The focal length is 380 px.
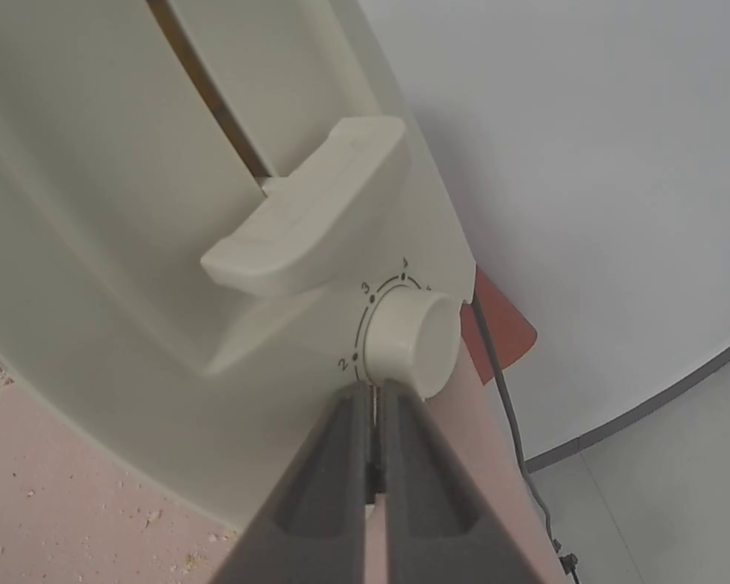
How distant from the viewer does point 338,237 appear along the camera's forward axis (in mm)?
67

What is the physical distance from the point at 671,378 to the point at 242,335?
0.868 m

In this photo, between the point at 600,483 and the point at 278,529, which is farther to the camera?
the point at 600,483

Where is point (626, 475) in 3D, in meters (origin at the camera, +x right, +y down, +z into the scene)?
(0.544, 0.424, 0.717)

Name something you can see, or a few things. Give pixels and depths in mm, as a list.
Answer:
- lever (306,223): 66 mm
- dial (412,338): 92 mm

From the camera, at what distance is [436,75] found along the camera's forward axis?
24.5cm

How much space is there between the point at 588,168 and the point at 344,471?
0.348m

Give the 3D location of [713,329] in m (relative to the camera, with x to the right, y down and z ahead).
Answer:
(0.625, 0.107, 0.560)

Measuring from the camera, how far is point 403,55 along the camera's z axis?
0.233 m

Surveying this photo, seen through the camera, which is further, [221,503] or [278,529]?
[221,503]

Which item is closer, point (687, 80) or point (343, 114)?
point (343, 114)

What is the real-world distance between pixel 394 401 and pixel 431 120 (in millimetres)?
243

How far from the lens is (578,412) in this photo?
0.662 meters

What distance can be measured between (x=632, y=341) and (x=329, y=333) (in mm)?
604

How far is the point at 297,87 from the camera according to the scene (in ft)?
0.263

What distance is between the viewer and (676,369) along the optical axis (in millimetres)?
631

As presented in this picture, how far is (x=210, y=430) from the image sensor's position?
0.076 m

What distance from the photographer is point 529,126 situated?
0.277 m
